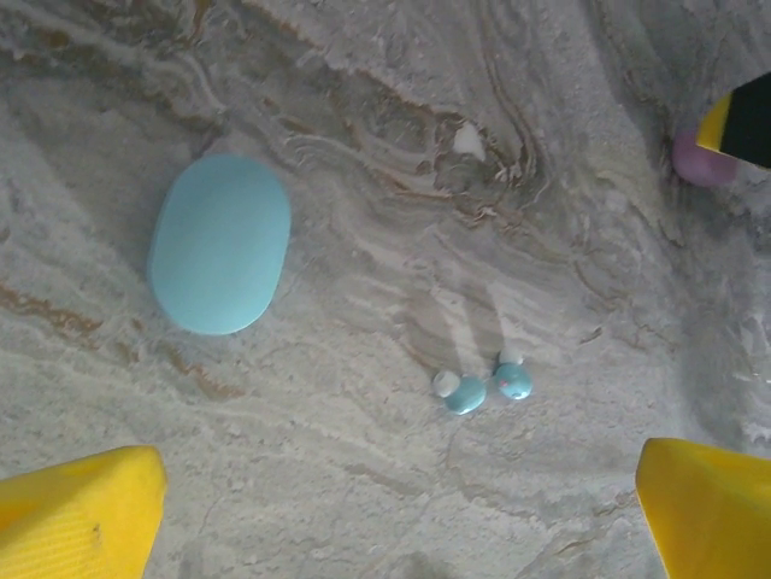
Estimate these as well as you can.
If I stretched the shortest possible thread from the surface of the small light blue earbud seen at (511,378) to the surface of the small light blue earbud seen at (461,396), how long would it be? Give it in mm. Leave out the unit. 17
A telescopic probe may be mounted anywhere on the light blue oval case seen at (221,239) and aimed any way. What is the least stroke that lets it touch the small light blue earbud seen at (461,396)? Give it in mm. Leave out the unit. 97
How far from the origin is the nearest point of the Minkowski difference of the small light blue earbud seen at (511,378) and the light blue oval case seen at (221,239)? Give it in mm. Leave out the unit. 134
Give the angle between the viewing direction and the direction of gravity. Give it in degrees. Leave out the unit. 32
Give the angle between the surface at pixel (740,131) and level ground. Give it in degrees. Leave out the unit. 84
